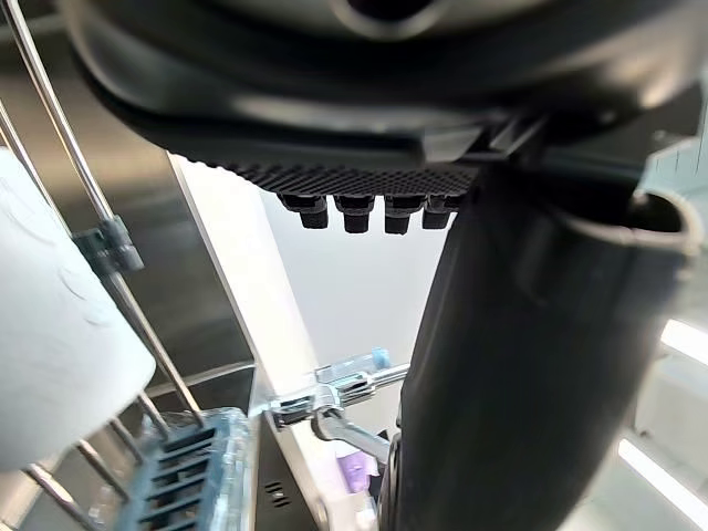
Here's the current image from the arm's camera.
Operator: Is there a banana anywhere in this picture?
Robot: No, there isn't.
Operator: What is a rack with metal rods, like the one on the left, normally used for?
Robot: It is normally used to hold things such as dishes while they drain and dry.
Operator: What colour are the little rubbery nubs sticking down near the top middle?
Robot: Black
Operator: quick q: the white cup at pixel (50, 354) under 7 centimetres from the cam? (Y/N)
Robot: N.
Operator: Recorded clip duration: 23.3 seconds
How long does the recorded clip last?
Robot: The recorded clip lasts 23.3 seconds.
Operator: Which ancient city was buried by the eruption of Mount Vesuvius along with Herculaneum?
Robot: Pompeii was buried along with Herculaneum when Vesuvius erupted in AD 79.
